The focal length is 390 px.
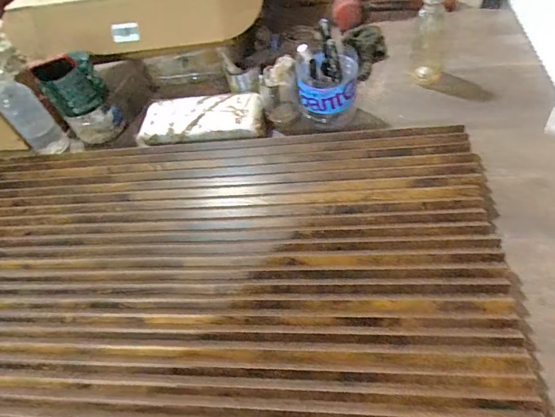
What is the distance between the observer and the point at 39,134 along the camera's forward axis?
87.1cm

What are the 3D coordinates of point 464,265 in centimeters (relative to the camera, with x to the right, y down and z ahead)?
(22.7, 6.8, 46.9)

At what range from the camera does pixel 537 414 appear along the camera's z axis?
1.191 ft

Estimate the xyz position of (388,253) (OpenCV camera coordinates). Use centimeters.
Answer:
(14.2, 5.7, 49.3)

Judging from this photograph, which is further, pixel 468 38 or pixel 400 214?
pixel 468 38

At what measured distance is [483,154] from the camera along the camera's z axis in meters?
0.65

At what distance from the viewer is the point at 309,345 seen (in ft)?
1.45

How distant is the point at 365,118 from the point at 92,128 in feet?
1.86

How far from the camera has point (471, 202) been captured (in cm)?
51.6

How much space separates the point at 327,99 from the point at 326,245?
28.8 cm

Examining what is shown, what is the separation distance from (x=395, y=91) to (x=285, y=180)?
33.0cm

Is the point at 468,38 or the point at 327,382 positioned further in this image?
the point at 468,38

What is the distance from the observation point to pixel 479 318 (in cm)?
42.7

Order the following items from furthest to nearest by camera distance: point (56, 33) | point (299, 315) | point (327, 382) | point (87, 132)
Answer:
1. point (56, 33)
2. point (87, 132)
3. point (299, 315)
4. point (327, 382)

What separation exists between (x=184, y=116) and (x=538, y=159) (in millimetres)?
616

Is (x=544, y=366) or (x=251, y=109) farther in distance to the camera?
(x=251, y=109)

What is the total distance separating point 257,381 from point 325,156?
0.35m

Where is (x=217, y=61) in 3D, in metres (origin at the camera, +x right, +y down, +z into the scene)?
(-0.141, -0.345, 0.910)

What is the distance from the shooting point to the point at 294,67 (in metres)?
0.69

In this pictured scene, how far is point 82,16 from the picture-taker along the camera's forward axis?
995mm

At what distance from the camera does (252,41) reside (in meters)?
0.90

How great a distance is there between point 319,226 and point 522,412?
296 millimetres

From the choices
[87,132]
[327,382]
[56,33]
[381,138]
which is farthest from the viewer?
[56,33]
